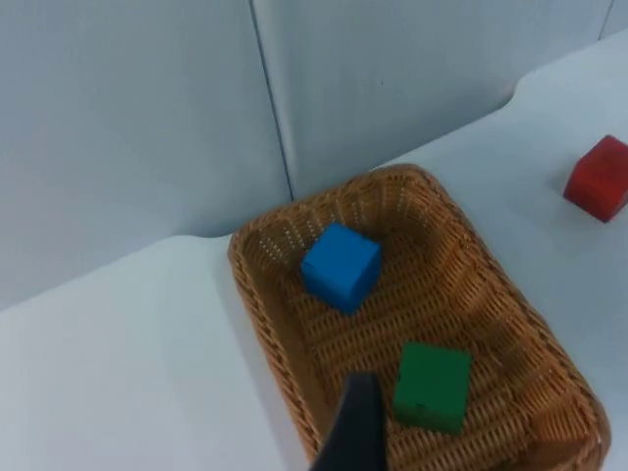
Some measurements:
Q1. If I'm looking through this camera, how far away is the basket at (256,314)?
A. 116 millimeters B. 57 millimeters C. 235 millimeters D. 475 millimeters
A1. D

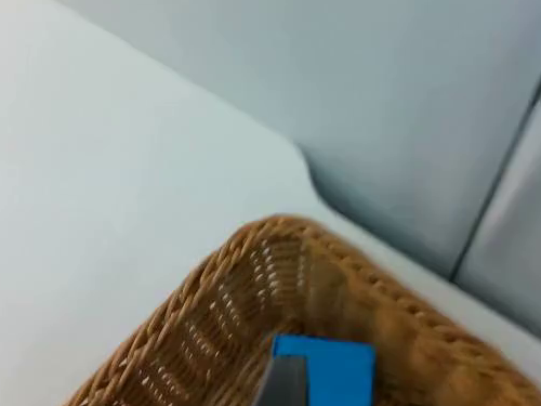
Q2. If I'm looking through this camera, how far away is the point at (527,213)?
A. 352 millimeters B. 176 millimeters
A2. A

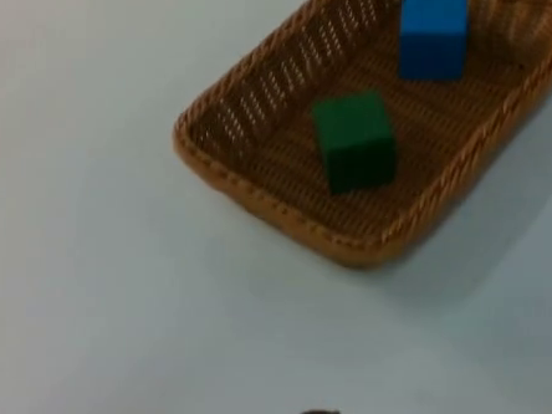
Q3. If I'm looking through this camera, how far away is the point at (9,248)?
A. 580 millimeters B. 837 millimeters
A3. A

